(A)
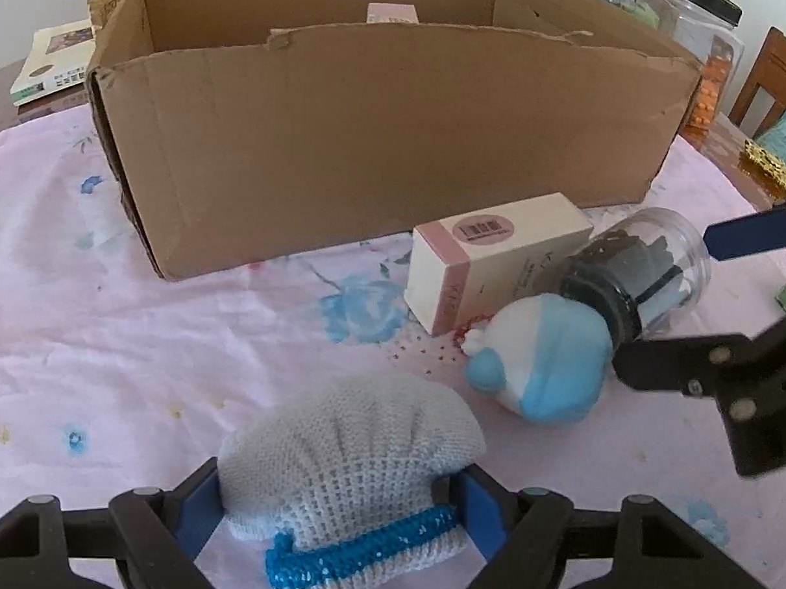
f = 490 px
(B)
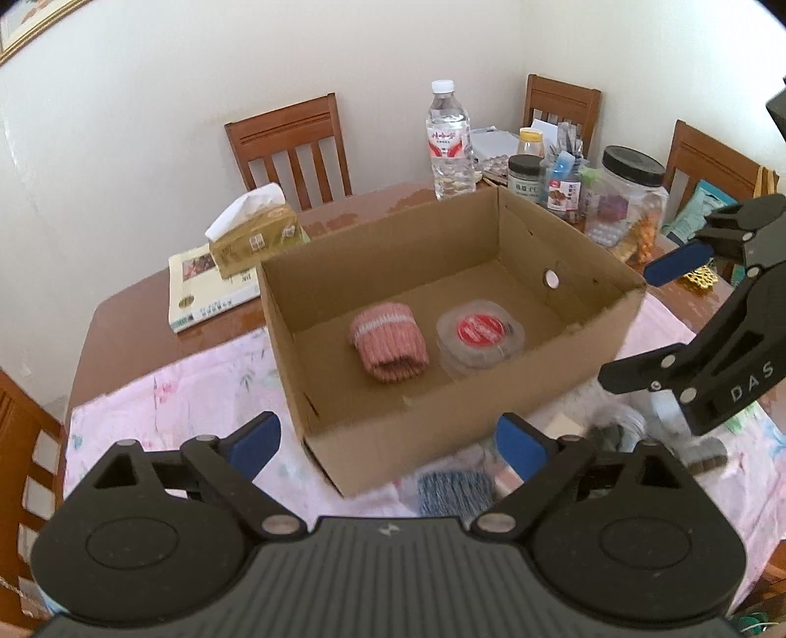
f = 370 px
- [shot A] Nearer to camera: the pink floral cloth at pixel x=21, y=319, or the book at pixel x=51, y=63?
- the pink floral cloth
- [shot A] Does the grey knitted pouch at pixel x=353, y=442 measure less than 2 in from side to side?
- no
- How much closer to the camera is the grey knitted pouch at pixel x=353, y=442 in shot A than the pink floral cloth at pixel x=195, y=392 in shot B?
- 9.3 in
